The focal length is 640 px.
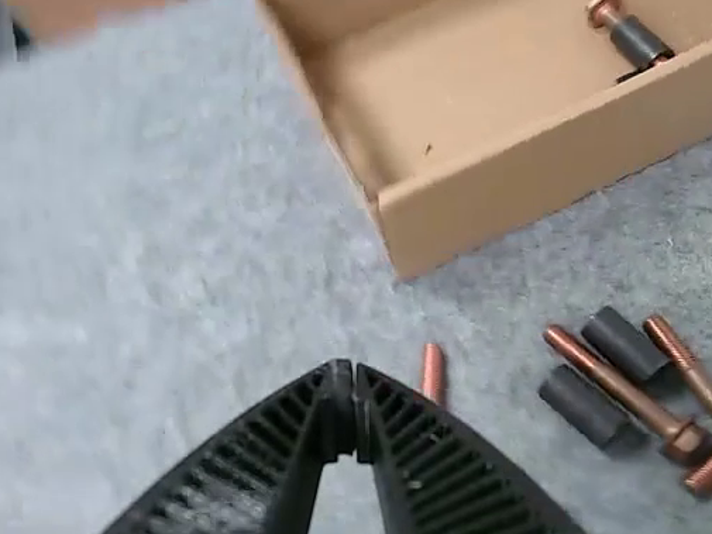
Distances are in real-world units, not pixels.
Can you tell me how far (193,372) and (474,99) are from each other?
0.196 m

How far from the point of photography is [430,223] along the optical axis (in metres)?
0.261

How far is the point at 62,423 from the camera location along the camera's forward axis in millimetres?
320

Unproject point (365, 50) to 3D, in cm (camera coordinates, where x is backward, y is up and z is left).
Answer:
(-36.3, 12.3, -0.6)

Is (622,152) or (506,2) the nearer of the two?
(622,152)

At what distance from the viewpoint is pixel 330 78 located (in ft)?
1.179

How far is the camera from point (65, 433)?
317 mm

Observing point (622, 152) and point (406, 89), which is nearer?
point (622, 152)

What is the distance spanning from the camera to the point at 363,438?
0.394 feet

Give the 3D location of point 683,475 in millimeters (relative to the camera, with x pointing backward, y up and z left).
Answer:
(-231, -76, -119)

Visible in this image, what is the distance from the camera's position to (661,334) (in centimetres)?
25.0

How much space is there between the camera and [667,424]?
23.3 cm

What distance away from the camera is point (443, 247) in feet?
0.929

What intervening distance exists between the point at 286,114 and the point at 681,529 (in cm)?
27.7

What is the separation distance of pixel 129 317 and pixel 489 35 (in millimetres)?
242

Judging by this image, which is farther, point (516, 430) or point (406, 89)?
point (406, 89)

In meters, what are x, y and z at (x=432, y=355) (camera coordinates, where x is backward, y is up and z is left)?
(-0.275, -0.038, -0.033)

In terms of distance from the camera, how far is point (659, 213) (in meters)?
0.282

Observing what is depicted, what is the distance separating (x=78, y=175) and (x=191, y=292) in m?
0.123

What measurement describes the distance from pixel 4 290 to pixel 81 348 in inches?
2.75

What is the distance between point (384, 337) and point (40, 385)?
0.182 meters
